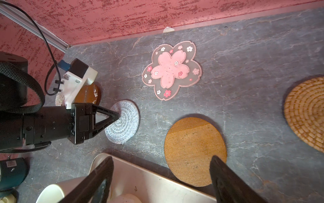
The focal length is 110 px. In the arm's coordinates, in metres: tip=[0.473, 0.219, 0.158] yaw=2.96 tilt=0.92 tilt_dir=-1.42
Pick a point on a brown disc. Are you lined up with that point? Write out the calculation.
Brown disc: at (193, 149)
Going straight down, the gripper lands at: (188, 156)
Error right in the image ≈ 0.009 m
Error up in the image ≈ 0.012 m
Image right, in the arm's axes = (cos(yaw), sin(yaw)) = (cos(2.96), sin(2.96)) = (-0.984, 0.181)
Image up, in the arm's axes = (-sin(yaw), cos(yaw)) = (-0.181, -0.984)
Move = error right * image right + error up * image up = 0.009 * (-0.984, 0.181) + 0.012 * (-0.181, -0.984) = (-0.011, -0.010) m
Target = tip + move = (0.473, 0.219) + (-0.011, -0.010) = (0.462, 0.209) m
Distance to move = sqrt((-0.011)^2 + (-0.010)^2) = 0.015 m
Lined up (within 0.02 m)? 0.015 < 0.02, so yes
